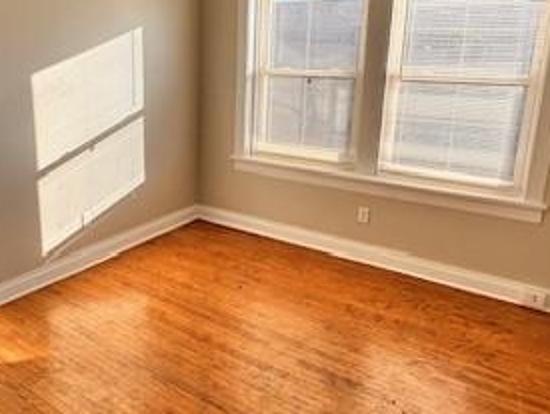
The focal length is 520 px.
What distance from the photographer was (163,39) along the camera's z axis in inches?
150

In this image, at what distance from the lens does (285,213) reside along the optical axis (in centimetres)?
424

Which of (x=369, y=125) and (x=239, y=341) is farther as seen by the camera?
(x=369, y=125)

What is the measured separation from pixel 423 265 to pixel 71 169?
2.46 meters

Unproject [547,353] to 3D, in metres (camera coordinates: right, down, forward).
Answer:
(1.32, 0.72, 3.06)

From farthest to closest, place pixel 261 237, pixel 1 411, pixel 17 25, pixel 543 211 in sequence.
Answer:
1. pixel 261 237
2. pixel 543 211
3. pixel 17 25
4. pixel 1 411

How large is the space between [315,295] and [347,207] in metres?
0.81

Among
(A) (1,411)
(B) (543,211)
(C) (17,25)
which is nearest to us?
(A) (1,411)

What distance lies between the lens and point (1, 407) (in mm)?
2155

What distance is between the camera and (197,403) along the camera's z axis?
2353mm

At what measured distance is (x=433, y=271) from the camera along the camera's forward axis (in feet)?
12.4

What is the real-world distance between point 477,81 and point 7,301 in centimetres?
316

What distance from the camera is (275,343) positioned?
9.44 ft

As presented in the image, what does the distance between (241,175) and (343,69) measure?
1197 millimetres

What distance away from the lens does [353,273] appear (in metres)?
3.81

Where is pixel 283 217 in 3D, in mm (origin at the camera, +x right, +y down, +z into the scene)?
(16, 64, 4259)

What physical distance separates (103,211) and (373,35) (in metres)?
2.23

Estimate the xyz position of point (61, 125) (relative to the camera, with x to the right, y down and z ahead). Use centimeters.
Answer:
(-140, -54, 311)

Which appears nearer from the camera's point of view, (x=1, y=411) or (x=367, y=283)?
(x=1, y=411)

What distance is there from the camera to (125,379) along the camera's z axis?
244 cm

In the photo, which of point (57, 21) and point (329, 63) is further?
point (329, 63)

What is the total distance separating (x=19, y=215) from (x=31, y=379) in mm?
1089

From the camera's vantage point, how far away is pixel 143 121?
3.80 metres
